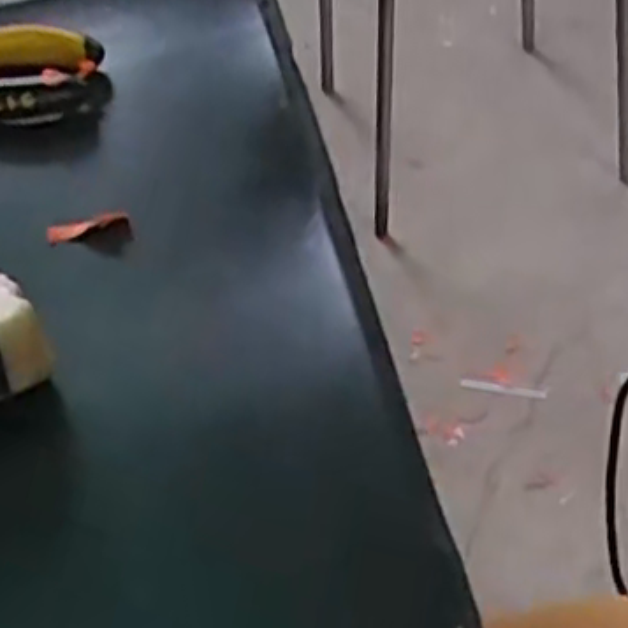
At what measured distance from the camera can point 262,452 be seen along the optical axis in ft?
1.15

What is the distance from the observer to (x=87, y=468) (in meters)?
0.35

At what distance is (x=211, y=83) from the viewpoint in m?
0.48

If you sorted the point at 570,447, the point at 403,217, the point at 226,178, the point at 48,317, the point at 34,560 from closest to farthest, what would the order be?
the point at 34,560 → the point at 48,317 → the point at 226,178 → the point at 570,447 → the point at 403,217

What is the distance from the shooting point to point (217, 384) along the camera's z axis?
14.35 inches

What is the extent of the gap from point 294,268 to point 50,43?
162 millimetres

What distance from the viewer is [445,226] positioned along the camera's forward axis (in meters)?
1.66

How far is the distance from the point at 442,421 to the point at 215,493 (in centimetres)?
105.5

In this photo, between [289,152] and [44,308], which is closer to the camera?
[44,308]

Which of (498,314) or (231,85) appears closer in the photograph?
(231,85)

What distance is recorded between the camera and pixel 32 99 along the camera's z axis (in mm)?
446

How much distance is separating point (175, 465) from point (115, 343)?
0.05 m

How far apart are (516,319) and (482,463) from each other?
0.20 meters

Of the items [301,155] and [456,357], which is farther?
[456,357]

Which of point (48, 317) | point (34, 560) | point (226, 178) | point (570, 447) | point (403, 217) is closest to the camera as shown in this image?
point (34, 560)

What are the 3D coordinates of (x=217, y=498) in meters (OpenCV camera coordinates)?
(-0.030, 0.058, 0.348)

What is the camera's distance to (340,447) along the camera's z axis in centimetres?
35.1

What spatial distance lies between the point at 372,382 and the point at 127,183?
14.0cm

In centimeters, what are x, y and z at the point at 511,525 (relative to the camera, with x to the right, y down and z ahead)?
(21.3, 22.8, 122.3)

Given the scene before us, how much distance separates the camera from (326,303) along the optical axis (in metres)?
0.39

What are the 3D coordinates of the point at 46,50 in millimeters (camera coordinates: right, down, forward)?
(-116, -115, 467)

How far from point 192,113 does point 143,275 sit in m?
0.10

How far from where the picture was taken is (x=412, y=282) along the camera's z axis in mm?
1627
